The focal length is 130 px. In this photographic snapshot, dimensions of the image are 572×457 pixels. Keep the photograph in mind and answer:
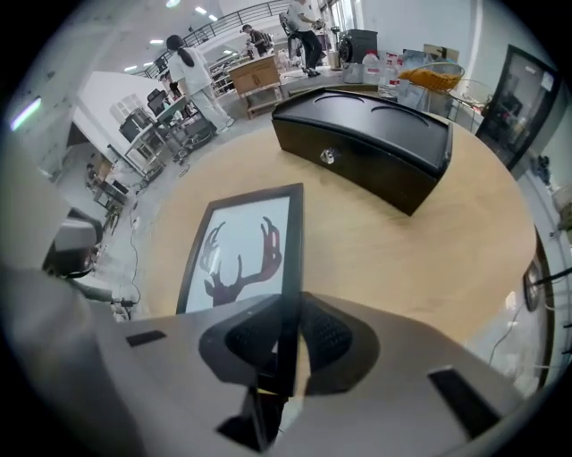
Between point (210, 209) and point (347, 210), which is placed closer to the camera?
point (347, 210)

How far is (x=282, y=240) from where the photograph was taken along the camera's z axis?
0.411 feet

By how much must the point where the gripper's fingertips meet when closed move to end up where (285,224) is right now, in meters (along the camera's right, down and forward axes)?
(0.002, -0.056, 0.025)

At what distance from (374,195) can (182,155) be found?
2483 mm

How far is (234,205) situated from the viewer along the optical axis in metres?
0.16

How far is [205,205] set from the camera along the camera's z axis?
0.22 metres

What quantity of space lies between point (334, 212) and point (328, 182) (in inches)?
2.01

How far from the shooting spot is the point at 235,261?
0.13m

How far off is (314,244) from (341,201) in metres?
0.07

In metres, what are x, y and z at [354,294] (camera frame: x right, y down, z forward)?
(0.062, 0.066, 0.116)

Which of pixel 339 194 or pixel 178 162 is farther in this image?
pixel 178 162

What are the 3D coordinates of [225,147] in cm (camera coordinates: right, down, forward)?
(-17.6, -21.5, 31.0)

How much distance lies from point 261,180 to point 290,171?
2.01 inches

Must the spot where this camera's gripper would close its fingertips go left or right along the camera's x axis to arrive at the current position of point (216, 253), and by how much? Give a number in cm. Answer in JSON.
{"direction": "left", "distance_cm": 7.4}

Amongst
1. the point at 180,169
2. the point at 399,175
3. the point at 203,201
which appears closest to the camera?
the point at 399,175

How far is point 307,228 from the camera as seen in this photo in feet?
0.52

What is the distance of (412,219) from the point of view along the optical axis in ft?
0.43

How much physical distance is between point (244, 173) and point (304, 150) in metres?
0.12

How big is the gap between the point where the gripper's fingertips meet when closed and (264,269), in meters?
0.03

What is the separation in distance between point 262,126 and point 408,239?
1.86 metres

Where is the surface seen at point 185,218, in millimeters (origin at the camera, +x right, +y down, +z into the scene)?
(-207, -18, 224)

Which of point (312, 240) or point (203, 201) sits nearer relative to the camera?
point (312, 240)

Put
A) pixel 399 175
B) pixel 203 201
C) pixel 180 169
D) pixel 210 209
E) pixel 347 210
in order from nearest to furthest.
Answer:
pixel 399 175
pixel 347 210
pixel 210 209
pixel 203 201
pixel 180 169

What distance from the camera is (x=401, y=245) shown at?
123 millimetres

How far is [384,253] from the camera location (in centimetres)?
12.5

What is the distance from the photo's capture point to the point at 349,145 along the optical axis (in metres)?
0.13
